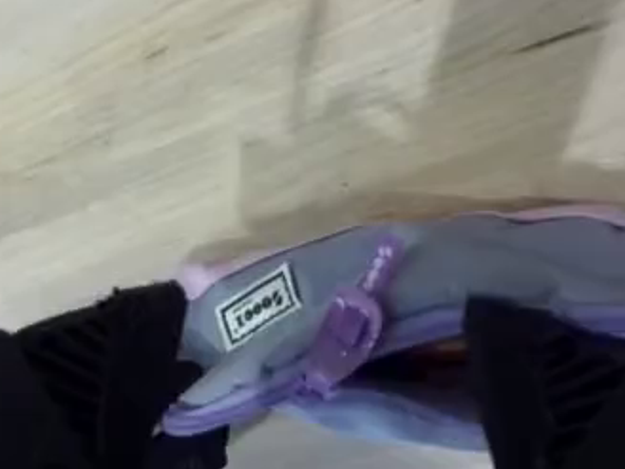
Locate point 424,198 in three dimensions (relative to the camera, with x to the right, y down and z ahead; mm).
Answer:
(49, -16, 308)

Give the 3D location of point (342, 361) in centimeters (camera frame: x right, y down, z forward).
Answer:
(1.0, 4.3, 23.1)

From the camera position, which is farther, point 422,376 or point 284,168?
point 284,168

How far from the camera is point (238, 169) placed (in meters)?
0.326

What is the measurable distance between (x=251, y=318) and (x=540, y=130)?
0.465 ft

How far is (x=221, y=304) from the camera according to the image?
0.294 meters

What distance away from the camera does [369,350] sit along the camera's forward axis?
0.228 m

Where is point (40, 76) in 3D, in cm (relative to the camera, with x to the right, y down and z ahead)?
(-13.1, -7.6, 33.7)

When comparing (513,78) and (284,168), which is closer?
(513,78)

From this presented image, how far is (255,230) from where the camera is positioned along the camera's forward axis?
0.333m

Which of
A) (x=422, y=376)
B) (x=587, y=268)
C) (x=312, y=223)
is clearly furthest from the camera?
(x=312, y=223)

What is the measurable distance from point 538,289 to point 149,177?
0.646 ft

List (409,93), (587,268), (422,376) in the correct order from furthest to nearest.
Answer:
1. (409,93)
2. (422,376)
3. (587,268)

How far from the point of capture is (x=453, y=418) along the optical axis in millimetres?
261

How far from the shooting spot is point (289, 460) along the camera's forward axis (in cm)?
36.6

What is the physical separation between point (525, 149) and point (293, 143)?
101 mm

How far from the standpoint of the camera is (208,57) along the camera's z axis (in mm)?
314

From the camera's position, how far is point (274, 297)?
0.904ft

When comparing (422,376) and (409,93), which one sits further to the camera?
(409,93)

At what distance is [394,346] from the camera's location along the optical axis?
0.230 meters

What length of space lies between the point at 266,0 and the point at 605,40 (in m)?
0.139

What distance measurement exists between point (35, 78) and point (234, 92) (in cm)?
10.2

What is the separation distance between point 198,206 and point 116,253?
0.054 metres
